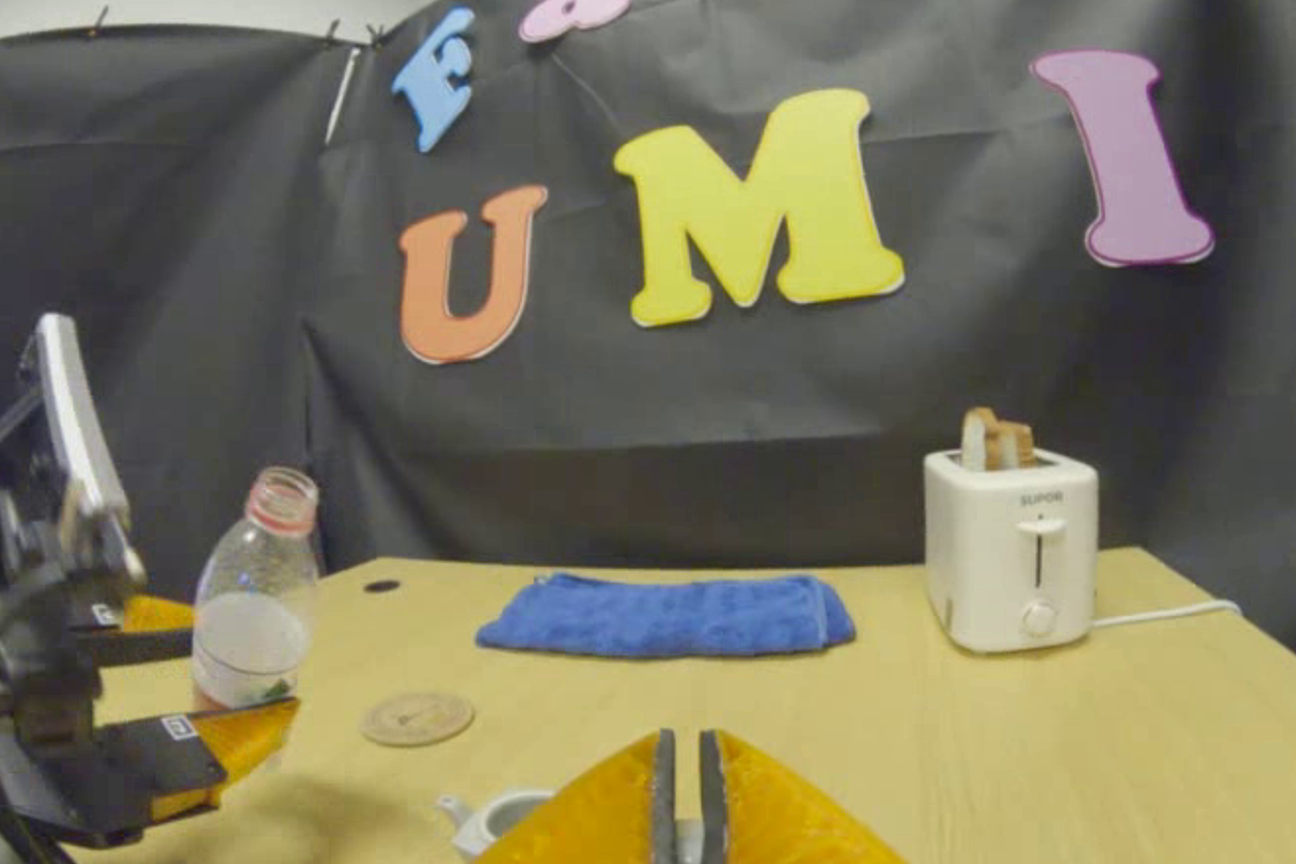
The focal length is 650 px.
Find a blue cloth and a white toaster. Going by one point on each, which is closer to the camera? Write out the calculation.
Blue cloth: at (668, 615), depth ≈ 62.3 cm
White toaster: at (1025, 548), depth ≈ 45.8 cm
Depths: 45.8 < 62.3
Closer: white toaster
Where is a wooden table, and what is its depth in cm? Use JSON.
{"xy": [1163, 798], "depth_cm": 24.9}
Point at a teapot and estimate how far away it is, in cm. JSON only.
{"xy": [491, 813], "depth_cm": 25.3}
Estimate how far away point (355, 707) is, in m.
0.478
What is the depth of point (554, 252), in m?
0.946
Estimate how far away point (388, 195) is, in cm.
115.3
